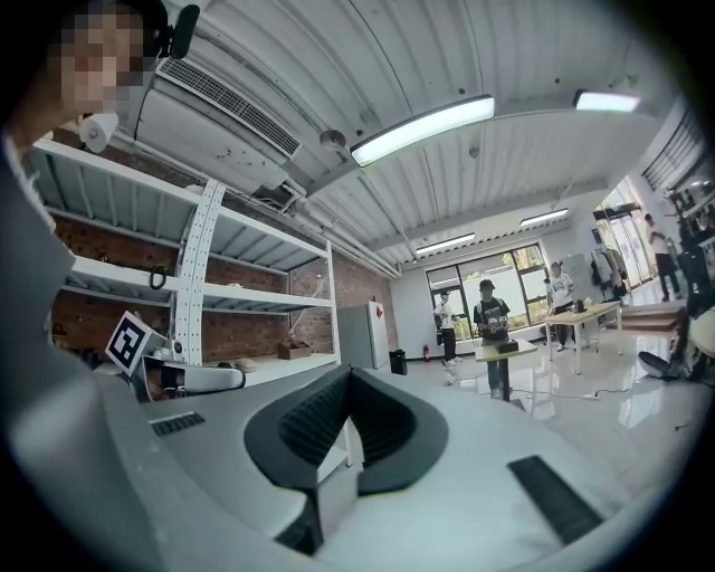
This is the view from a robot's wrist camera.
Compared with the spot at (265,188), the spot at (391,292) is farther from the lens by 11.8 feet.
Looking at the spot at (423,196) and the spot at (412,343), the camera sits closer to the spot at (423,196).
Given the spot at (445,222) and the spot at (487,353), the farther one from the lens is the spot at (445,222).
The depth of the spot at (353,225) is 9.1 feet.
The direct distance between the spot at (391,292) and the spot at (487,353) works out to 12.2 feet.
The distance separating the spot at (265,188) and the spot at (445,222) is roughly 9.4 feet.
